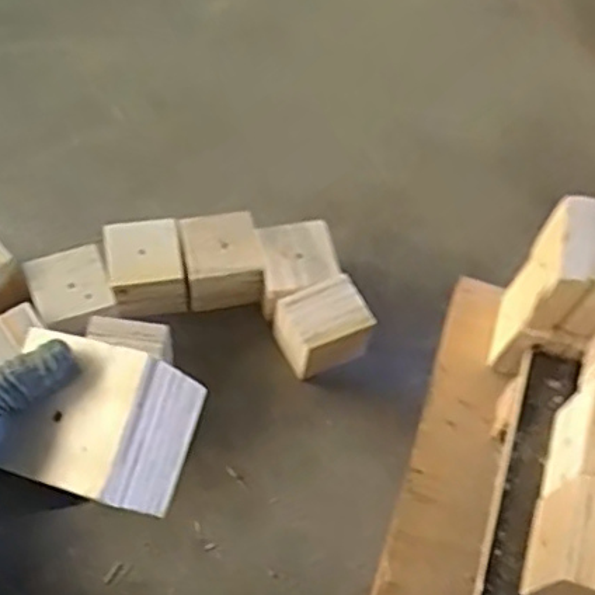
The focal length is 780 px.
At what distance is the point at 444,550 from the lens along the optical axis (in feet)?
2.476

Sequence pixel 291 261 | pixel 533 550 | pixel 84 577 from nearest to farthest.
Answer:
pixel 533 550
pixel 84 577
pixel 291 261

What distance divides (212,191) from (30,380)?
81.5 cm

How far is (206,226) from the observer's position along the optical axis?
3.394 ft

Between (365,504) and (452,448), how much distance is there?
0.180 meters

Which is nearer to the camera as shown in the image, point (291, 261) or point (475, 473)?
point (475, 473)

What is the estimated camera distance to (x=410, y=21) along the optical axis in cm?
144.7

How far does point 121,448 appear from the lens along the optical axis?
43.5cm

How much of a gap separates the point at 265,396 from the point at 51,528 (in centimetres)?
31.0

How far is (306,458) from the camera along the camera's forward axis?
38.15 inches

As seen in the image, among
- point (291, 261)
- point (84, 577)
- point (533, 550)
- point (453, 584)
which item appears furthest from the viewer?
point (291, 261)

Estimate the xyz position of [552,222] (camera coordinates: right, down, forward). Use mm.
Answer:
(241, -66, 784)

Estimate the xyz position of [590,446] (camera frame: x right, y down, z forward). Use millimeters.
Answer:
(243, 126, 654)

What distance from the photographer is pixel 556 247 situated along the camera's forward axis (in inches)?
29.72

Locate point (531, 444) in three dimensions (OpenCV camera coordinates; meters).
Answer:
(0.222, 0.142, 0.746)

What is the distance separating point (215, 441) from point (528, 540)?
1.339 ft

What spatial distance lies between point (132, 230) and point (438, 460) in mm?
491

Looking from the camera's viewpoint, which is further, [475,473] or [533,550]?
[475,473]

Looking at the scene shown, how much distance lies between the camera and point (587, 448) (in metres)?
0.655

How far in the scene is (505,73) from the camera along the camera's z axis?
1.291m

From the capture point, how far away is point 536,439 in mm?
750

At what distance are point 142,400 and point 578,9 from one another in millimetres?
1285

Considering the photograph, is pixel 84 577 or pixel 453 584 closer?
pixel 453 584
